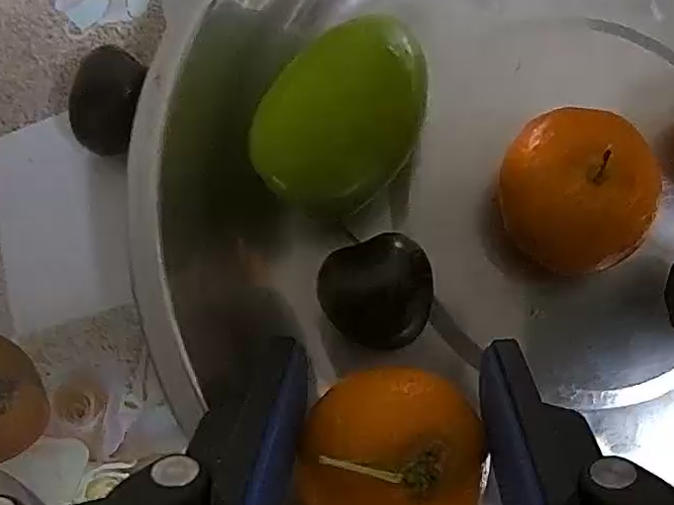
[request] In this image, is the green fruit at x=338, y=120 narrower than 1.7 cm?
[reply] no
